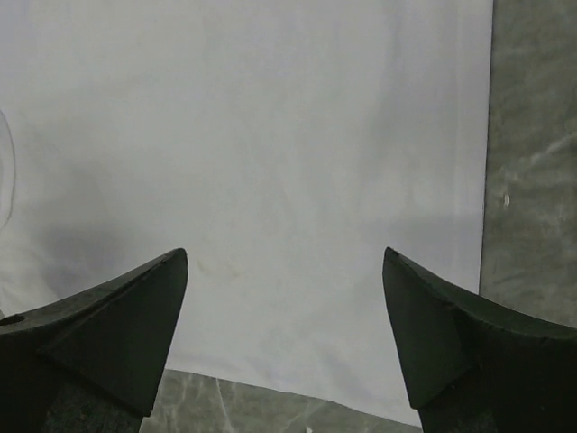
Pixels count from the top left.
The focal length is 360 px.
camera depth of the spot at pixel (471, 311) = 8.1 centimeters
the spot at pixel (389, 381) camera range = 29.1 centimeters
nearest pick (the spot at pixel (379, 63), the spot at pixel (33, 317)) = the spot at pixel (33, 317)
